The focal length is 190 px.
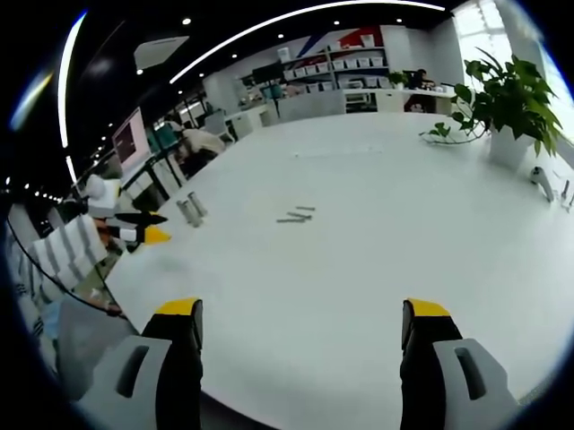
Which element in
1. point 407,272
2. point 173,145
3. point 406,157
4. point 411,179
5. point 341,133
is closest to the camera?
point 407,272

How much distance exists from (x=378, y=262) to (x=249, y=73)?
6.046m

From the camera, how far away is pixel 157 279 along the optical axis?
29.5 centimetres

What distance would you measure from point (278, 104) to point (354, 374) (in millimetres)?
1324

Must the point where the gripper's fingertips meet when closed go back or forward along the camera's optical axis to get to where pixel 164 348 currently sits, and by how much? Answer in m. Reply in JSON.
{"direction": "back", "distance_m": 0.071}

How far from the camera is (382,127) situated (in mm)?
631

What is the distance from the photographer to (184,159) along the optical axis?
2.100 meters

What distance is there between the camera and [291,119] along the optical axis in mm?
1098

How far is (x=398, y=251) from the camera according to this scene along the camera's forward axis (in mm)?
226

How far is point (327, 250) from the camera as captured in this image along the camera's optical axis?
261 mm

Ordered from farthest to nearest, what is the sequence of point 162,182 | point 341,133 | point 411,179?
1. point 162,182
2. point 341,133
3. point 411,179

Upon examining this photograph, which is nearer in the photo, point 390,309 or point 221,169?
point 390,309

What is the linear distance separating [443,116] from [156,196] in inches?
111.15

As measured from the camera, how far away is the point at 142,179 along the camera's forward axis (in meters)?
1.528

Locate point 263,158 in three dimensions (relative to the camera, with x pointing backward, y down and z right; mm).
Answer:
(-633, -211, -117)

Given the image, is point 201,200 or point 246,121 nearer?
point 201,200

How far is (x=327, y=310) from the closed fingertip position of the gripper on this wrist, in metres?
0.086

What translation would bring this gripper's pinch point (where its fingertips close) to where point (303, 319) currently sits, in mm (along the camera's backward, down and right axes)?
(-67, 52, 4)

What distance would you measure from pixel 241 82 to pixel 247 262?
5.969 m

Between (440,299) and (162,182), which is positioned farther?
(162,182)

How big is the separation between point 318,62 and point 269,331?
5.581m

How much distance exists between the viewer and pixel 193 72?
3.902 meters

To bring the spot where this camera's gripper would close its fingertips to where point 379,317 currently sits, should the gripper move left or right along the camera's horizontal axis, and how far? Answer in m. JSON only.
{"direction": "right", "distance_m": 0.085}

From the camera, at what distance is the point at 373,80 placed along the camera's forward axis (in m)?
3.607

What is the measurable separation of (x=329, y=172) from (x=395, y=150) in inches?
8.35

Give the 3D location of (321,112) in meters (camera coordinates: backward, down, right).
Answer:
(-0.999, -0.632, 0.148)

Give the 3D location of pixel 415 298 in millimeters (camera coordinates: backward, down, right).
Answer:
(-171, 91, 135)
